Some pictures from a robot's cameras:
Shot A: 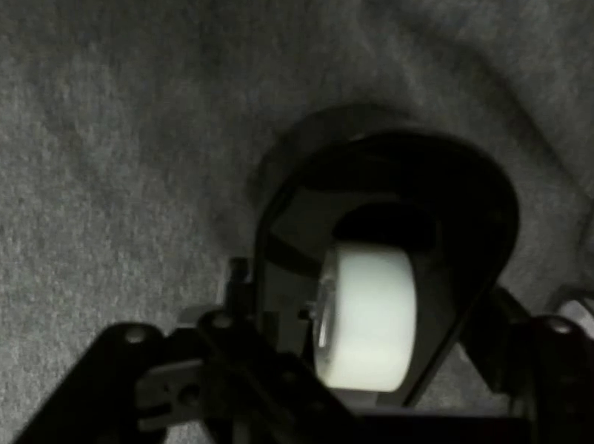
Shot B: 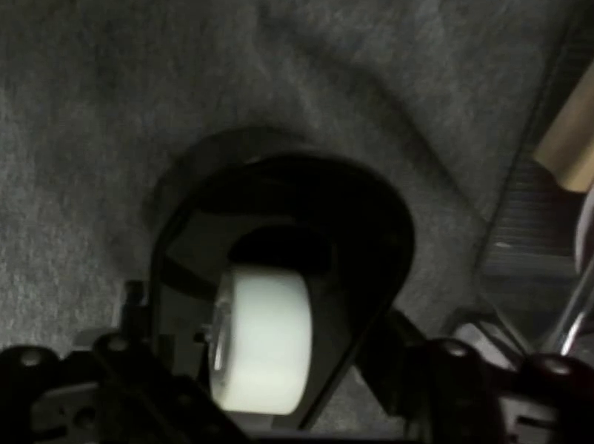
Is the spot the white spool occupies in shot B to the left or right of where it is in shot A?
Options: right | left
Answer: left
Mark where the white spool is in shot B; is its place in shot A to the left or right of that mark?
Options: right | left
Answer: right
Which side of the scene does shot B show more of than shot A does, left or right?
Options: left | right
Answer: right
